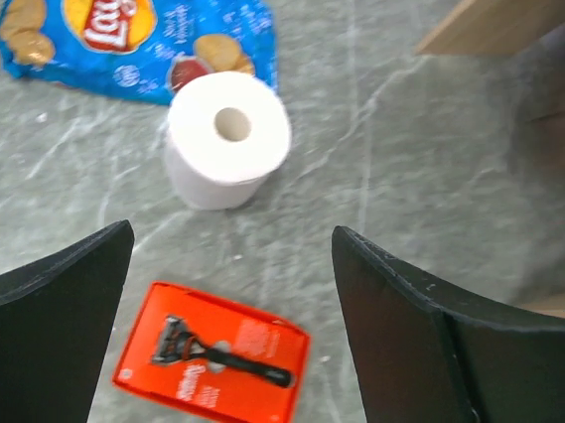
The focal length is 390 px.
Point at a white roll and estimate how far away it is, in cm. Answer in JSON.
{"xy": [228, 139], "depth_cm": 37.1}
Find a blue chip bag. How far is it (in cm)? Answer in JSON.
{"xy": [100, 30], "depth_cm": 41.6}
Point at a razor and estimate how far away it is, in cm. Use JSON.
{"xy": [180, 344], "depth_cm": 36.7}
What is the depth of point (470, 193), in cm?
52.6
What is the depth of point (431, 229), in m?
0.49
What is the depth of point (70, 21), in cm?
40.7
